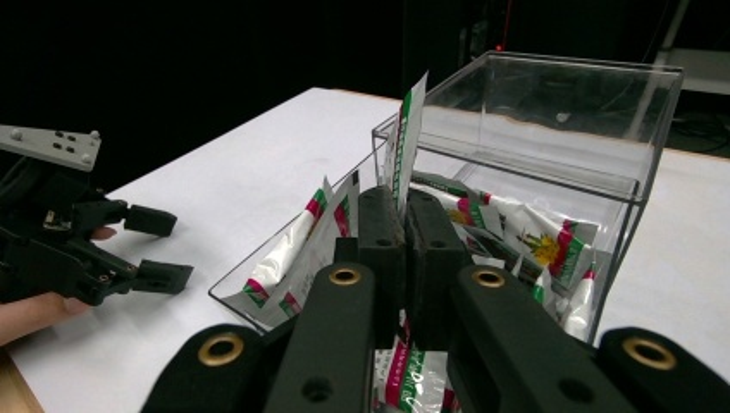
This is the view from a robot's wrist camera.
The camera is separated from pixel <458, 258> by 0.078 m.
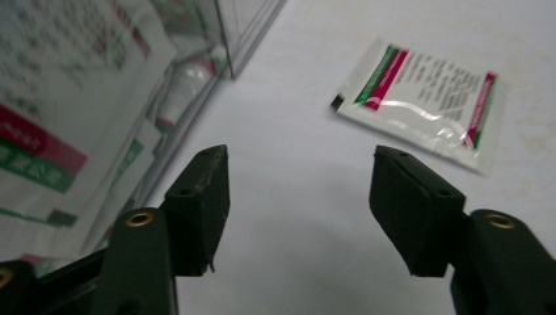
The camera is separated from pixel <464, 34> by 0.196 m.
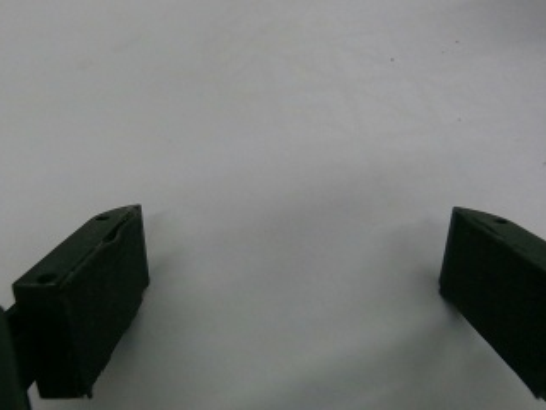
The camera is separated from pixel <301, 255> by 0.148 m.
